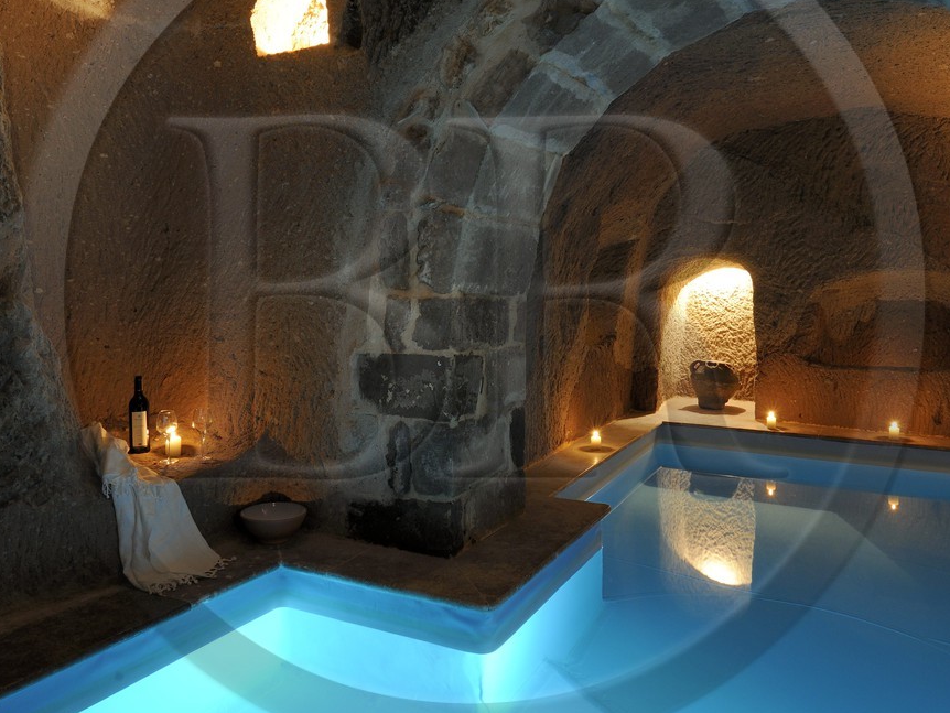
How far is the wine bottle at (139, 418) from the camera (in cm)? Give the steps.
Endpoints: (138, 375), (138, 452)
Physical span ≈ 31.8 cm
Span in the image = 452 - 375 = 77 px
Focal length ≈ 780 px
Depth = focal length × physical span / span in the image = 780 × 31.8 / 77 = 322.1 cm
